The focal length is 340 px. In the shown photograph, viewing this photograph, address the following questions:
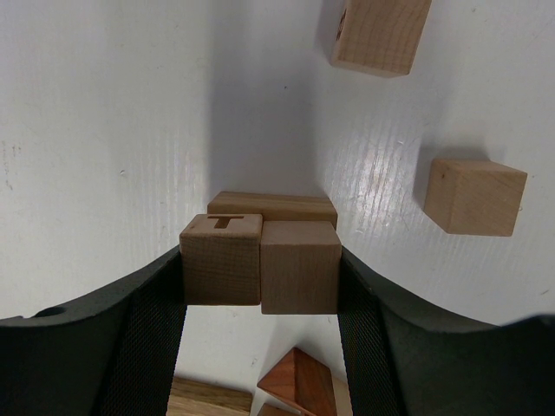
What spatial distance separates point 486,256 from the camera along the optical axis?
18.6 centimetres

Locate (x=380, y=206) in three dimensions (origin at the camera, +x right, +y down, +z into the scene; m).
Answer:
(0.055, -0.002, 0.179)

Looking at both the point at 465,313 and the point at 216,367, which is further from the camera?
the point at 216,367

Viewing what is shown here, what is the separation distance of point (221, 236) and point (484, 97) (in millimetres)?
138

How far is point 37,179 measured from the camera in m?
0.182

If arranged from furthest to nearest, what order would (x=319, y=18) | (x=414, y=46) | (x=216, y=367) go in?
(x=216, y=367)
(x=319, y=18)
(x=414, y=46)

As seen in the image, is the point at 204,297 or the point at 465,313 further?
the point at 465,313

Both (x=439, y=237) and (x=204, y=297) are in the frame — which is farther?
(x=439, y=237)

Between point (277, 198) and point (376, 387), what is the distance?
4.17 inches

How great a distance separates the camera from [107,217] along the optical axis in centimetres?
18.7

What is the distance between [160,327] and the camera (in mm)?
110

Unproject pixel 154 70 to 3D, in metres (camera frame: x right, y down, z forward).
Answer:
(-0.058, -0.067, 0.161)

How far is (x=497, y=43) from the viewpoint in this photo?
15.1cm

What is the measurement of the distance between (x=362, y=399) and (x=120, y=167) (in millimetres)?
154

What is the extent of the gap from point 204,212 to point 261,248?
0.228 feet

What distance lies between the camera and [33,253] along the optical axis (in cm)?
19.7

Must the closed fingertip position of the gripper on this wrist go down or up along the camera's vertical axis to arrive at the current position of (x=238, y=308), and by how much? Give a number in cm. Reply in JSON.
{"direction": "down", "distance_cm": 4.1}

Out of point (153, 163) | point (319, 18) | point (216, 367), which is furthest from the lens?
point (216, 367)

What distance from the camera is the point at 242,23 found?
15.3cm

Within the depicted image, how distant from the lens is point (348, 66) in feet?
0.473

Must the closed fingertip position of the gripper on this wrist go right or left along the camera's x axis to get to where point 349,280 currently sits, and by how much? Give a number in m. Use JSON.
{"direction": "right", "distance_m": 0.030}

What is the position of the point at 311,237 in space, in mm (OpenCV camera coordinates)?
(14, 10, 132)

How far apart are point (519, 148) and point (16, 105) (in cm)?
25.3

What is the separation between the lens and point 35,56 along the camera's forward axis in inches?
6.34

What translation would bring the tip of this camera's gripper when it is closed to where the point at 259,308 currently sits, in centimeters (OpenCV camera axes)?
(-0.4, 4.2, 5.4)

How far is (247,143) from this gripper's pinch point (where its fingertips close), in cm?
5.6

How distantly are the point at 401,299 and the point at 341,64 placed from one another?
10.2cm
